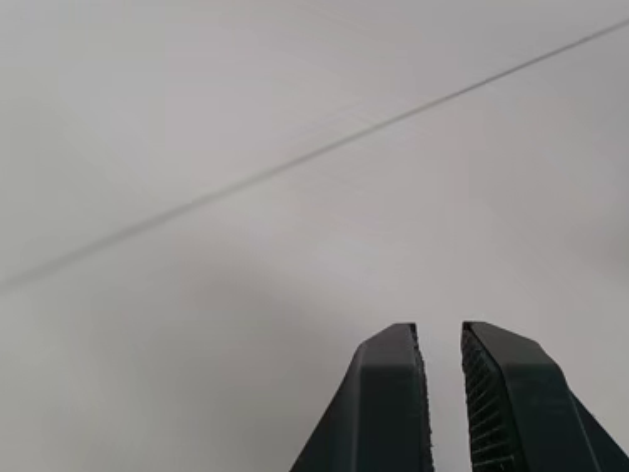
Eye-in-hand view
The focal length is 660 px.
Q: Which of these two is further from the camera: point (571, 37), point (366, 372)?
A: Point (571, 37)
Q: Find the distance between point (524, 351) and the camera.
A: Approximately 3.1 inches
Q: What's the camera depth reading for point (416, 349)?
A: Approximately 3.4 inches
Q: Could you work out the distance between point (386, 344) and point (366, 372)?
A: Approximately 0.4 inches
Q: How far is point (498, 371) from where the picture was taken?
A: Approximately 2.9 inches
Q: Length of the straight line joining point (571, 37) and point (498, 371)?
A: Approximately 11.6 inches
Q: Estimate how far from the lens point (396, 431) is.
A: Approximately 2.6 inches
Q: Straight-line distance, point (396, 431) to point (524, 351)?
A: Approximately 0.8 inches
